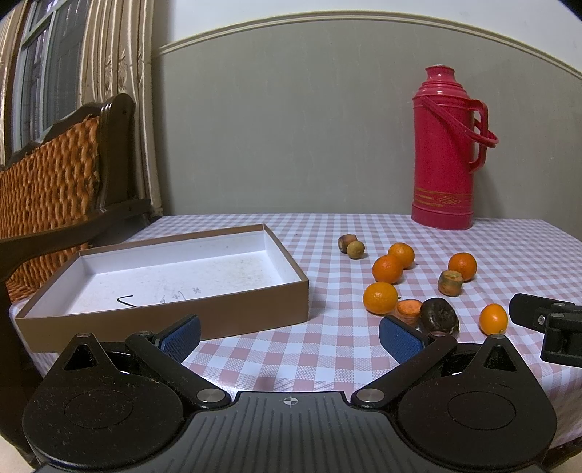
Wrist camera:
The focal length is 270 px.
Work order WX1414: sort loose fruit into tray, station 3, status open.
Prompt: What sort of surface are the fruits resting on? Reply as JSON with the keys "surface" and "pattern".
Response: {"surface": "table with a cloth", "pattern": "checked"}

Prompt: Please compute the straight-line distance between the shallow brown cardboard box at pixel column 233, row 313 and the dark fruit at pixel column 438, row 316. Answer in inches. Round it. Answer in a sentence.
Response: The straight-line distance between the shallow brown cardboard box at pixel column 233, row 313 and the dark fruit at pixel column 438, row 316 is 7 inches.

Prompt: The dark fruit at pixel column 438, row 316 closer than the surface at column 458, row 236?
Response: Yes

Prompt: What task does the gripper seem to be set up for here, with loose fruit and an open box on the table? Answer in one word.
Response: Packing

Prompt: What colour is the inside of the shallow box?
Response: White

Prompt: Is the surface at column 158, row 148 or is the shallow brown cardboard box at pixel column 233, row 313 the farther one from the camera? Answer in a sentence.
Response: Of the two, the surface at column 158, row 148 and the shallow brown cardboard box at pixel column 233, row 313, the farther is the surface at column 158, row 148.

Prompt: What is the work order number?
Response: WX1414

